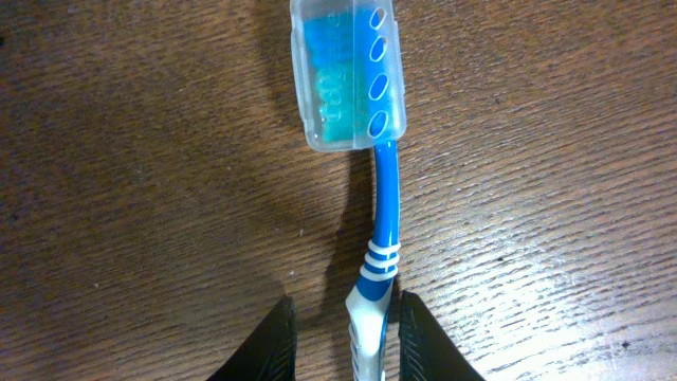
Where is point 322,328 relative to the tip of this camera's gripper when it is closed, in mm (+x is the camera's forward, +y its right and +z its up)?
(6, -4, -6)

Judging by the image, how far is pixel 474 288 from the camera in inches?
4.03

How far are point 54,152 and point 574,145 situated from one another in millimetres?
142

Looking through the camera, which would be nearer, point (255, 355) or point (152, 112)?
point (255, 355)

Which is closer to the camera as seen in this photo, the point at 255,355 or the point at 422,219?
the point at 255,355

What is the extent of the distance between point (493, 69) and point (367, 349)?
0.086 m

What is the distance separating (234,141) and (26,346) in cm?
8.2

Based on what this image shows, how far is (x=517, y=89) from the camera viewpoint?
94 mm

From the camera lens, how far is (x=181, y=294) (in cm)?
9.6

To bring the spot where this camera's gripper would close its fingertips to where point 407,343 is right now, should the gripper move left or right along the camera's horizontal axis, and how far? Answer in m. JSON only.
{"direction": "right", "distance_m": 0.018}

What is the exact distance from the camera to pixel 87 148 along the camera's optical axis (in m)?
0.088

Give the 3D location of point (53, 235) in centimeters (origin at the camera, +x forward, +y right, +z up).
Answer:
(9.1, -7.5, -1.2)

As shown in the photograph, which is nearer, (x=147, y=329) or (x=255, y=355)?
(x=255, y=355)

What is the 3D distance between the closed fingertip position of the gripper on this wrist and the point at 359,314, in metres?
0.007

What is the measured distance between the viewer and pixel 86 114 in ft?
0.284

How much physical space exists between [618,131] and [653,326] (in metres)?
0.065

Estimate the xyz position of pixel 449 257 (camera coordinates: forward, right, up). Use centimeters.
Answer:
(10.0, 3.3, -2.0)

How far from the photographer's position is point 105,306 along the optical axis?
0.095m

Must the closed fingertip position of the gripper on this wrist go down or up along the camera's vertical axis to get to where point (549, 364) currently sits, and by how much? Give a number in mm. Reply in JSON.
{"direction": "down", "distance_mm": 21}

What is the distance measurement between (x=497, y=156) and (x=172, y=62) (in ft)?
0.297

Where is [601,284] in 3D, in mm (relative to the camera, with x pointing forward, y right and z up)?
(106, 83, -29)

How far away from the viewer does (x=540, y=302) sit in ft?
0.344

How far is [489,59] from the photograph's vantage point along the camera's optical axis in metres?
0.092

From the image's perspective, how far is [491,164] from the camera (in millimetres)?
97
